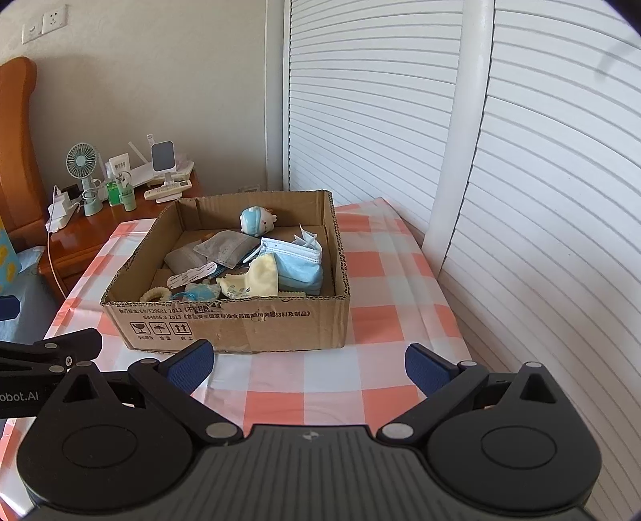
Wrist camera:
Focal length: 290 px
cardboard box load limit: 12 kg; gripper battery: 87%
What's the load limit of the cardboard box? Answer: The cardboard box's load limit is 12 kg.
Give me the range from the camera to the spot at [373, 361]. Roughly is fine. Answer: 30 cm
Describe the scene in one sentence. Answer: A black gripper faces an open carton of mixed soft items on a checked cloth, with a small fan and other gadgets on a wooden surface behind it and white slatted panels to the right.
In this photo, does the open cardboard box at pixel [240, 325] lie less than 60 cm from the point the shot was taken from? Answer yes or no. Answer: yes
Camera distance of the blue face mask at pixel [296, 265]? Roughly is fine. Answer: 34 cm
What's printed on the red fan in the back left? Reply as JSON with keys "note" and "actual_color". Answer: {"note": "the fan isn't red, and no print on it is readable", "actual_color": "green"}
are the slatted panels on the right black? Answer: No, they're white.
How far is the round blue plush toy at pixel [256, 219] from where the picture was taken? Roughly is fine. Answer: 43 cm
